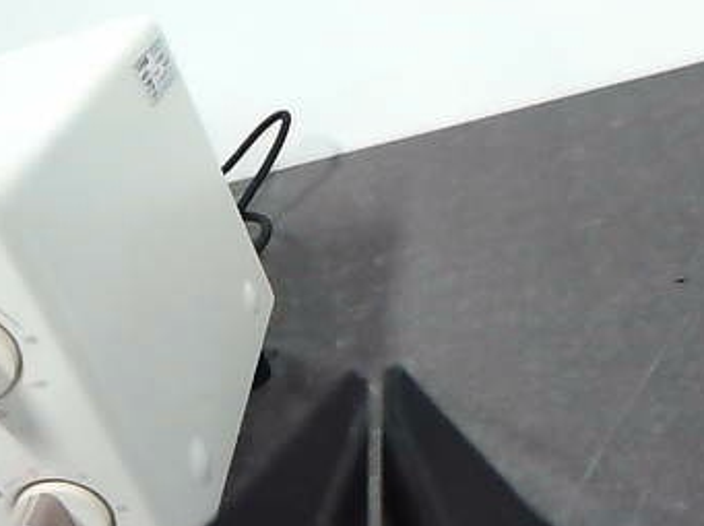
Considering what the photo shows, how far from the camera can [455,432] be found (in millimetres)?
101

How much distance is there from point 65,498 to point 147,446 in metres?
0.032

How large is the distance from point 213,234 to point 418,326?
0.131m

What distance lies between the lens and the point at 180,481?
0.368 m

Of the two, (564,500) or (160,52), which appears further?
(160,52)

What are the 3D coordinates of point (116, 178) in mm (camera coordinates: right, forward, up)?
(-94, 371, 34)

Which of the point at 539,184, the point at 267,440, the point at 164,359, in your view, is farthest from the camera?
the point at 539,184

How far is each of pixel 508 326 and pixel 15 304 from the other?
0.275 meters

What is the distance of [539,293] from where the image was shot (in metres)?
0.515

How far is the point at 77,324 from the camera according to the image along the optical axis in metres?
0.319

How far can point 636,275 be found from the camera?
0.500 meters

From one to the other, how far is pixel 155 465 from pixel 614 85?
512mm

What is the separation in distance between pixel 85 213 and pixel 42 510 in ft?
0.340

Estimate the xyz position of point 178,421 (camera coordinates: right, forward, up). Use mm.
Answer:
(-68, 377, -62)

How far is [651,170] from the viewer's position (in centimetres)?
59.1

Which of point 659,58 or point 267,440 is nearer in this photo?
point 267,440

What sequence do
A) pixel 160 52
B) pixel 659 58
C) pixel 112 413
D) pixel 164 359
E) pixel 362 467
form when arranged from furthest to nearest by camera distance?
pixel 659 58, pixel 160 52, pixel 164 359, pixel 112 413, pixel 362 467

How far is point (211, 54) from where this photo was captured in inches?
29.04

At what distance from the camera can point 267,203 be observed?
73.5 centimetres

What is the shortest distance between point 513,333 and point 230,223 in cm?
15.9

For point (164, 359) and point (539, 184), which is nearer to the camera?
point (164, 359)

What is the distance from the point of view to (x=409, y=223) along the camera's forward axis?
24.92 inches

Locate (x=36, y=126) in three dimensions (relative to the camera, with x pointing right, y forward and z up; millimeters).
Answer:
(-113, 333, 49)
